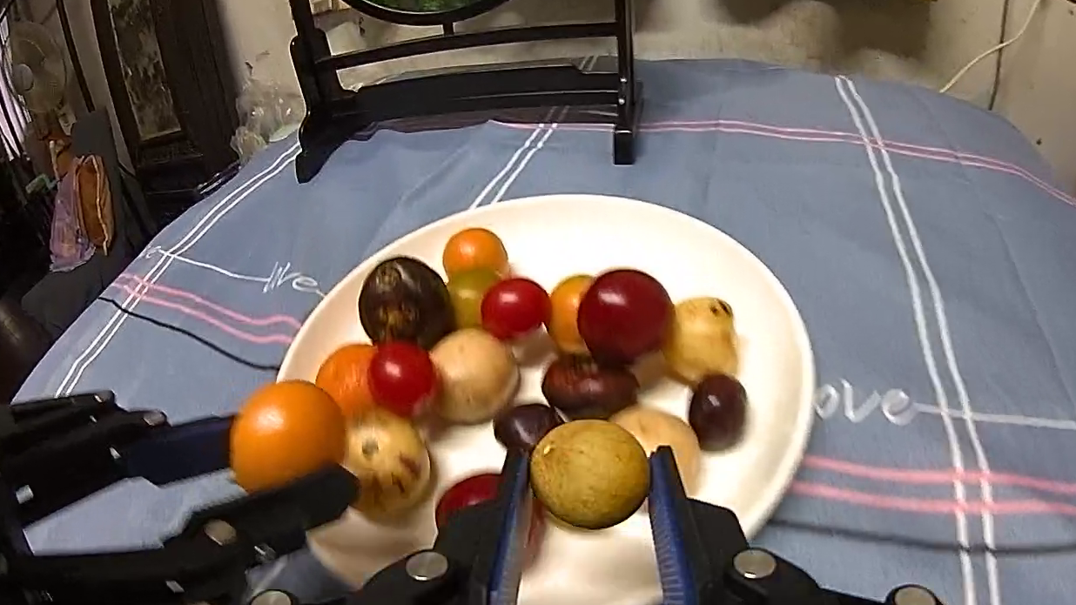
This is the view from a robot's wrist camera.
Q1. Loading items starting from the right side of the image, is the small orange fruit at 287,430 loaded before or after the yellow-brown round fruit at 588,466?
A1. after

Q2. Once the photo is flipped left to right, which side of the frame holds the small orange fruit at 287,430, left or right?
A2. right

